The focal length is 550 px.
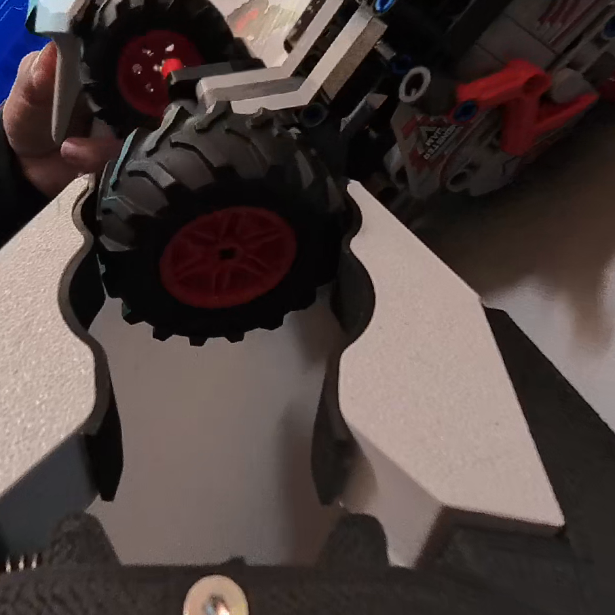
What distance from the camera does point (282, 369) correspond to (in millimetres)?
190

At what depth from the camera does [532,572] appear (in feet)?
0.21

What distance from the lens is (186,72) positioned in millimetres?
166

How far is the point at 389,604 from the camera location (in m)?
0.06

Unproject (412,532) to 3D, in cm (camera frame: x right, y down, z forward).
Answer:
(1.1, 2.6, 7.3)

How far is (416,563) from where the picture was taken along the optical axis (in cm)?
7.5

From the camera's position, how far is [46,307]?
0.08 meters

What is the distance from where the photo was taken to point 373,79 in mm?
132

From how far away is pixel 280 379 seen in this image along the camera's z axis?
0.616ft

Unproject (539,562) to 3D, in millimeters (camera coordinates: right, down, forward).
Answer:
(23, 26, 67)

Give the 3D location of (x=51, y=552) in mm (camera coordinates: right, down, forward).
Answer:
(-27, 25, 58)

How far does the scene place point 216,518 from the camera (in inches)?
6.98
